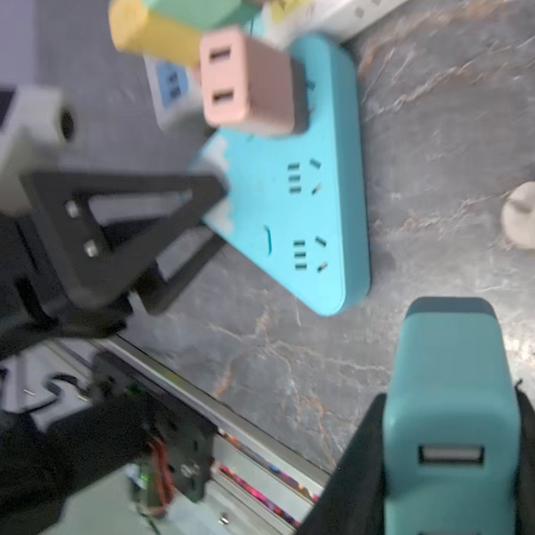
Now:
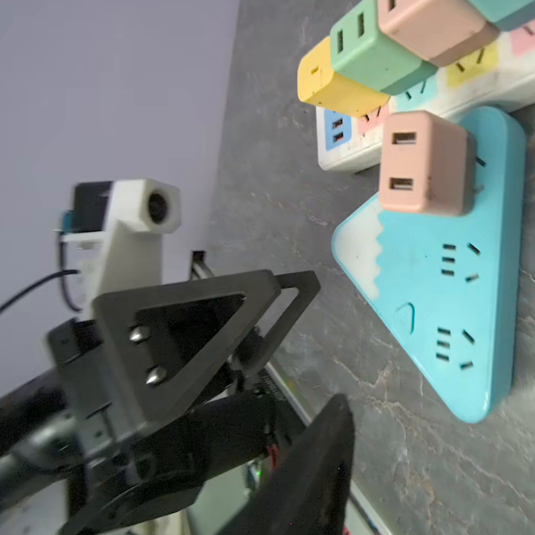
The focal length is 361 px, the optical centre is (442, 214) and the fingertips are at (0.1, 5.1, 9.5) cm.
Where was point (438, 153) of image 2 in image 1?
[255, 66]
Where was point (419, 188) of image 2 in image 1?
[240, 96]
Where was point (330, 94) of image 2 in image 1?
[151, 38]
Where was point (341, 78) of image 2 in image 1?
[158, 17]
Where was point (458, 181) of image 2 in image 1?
[287, 99]
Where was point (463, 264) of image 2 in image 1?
[307, 179]
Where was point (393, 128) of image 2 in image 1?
[208, 46]
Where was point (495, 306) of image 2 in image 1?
[339, 208]
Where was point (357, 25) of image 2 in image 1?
out of view
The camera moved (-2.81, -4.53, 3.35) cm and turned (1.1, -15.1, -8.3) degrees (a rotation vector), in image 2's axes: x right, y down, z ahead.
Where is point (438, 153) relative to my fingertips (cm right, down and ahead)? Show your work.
Match in image 1: (255, 66)
Lens distortion: small, but non-square pixels can throw off triangulation
Estimated depth ≈ 15.6 cm
Right of the camera = (x - centre x) * depth / focal length = (438 - 442) * 15.6 / 361 = -0.2 cm
Down from the camera = (y - centre y) * depth / focal length = (153 - 214) * 15.6 / 361 = -2.6 cm
Offset = (right, down, depth) - fingertips = (-0.2, -2.6, 15.6) - (0.1, 5.1, 9.5) = (-0.3, -7.7, 6.1) cm
Between the fingers? no
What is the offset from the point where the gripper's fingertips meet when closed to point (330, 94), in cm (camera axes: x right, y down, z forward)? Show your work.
Match in image 1: (151, 38)
Lens distortion: small
Without the rotation = (151, 38) rotated by (-1.1, 15.1, 8.3) degrees = (307, 43)
Shift in y = 43 - 94 = -51 px
Pixels from centre = 43 - 214 = -171 px
Depth = (focal length * move down - pixels from centre * move ahead) / shift = (361 * (-4.53) - (-171) * 3.35) / (-51) = (-1635.33 - (-572.85)) / (-51) = -1062.48 / (-51) = 20.8 cm
Right of the camera ≈ -6.5 cm
Down from the camera ≈ -6.4 cm
Offset = (right, down, depth) - fingertips = (-6.5, -6.4, 20.8) - (0.1, 5.1, 9.5) = (-6.6, -11.5, 11.3) cm
Between the fingers? no
